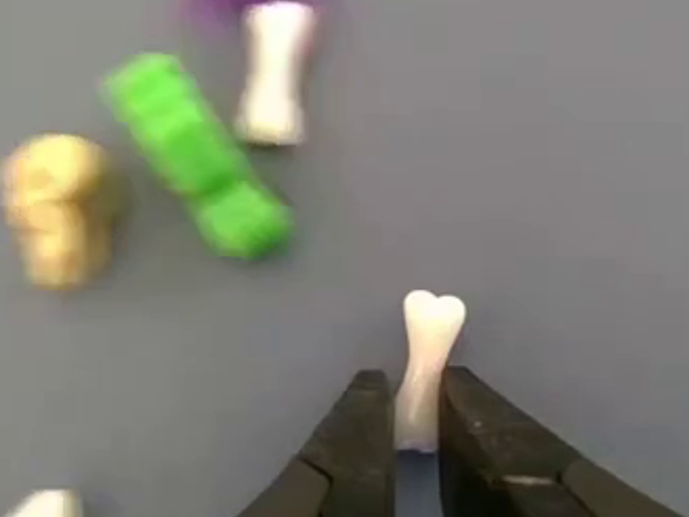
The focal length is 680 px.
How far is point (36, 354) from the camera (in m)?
0.115
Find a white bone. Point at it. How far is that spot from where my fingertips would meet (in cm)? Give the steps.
Where the fingertips would meet: pixel (408, 412), depth: about 10.9 cm
White bone: pixel (433, 312), depth: about 11.0 cm
Forward = object depth - fingertip depth = 11.0 - 10.9 = 0.1 cm
Right of the fingertips: about 0.4 cm
Down from the fingertips: about -1.6 cm
Total distance = sqrt(forward^2 + right^2 + down^2) = sqrt(0.1^2 + 0.4^2 + (-1.6)^2) = 1.7 cm
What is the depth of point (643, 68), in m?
0.118
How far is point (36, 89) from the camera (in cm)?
12.2
